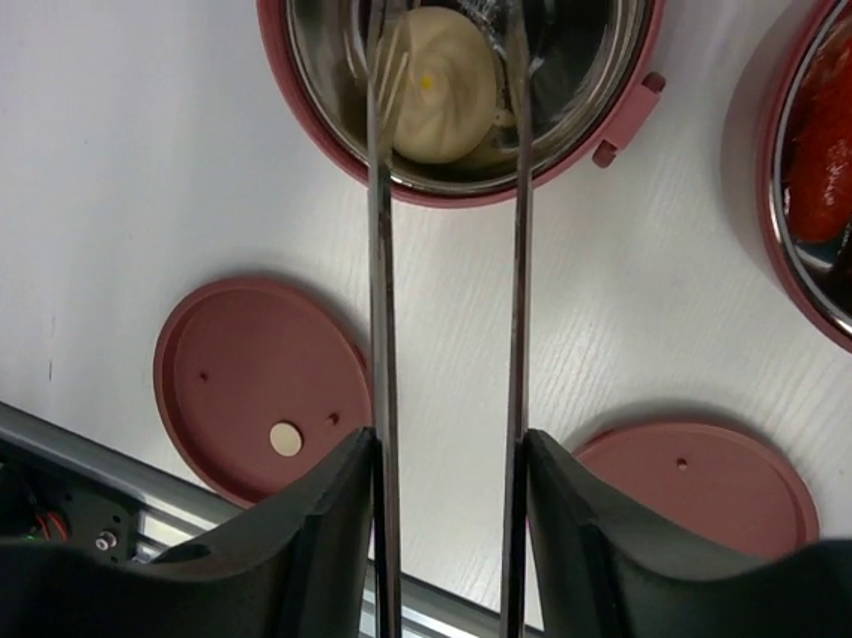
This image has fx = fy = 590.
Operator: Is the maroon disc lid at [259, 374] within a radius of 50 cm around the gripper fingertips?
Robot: yes
